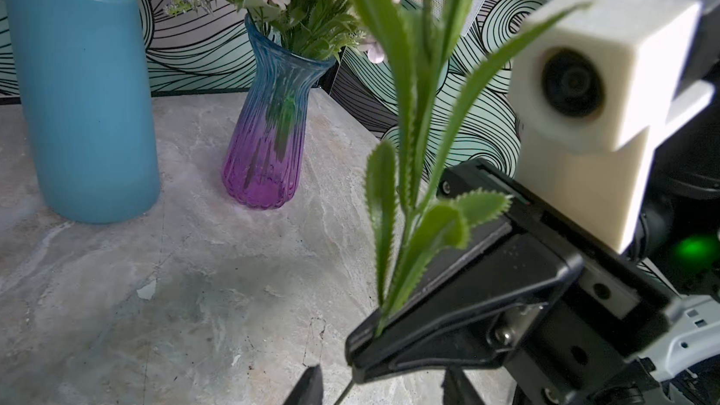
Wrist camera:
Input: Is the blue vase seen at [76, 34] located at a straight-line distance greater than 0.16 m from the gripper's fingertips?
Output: yes
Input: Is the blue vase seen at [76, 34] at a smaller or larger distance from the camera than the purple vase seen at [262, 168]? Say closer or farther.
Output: closer
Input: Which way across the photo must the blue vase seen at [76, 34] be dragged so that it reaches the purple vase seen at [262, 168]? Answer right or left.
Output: right
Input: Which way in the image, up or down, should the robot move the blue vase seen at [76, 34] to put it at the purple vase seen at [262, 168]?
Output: down
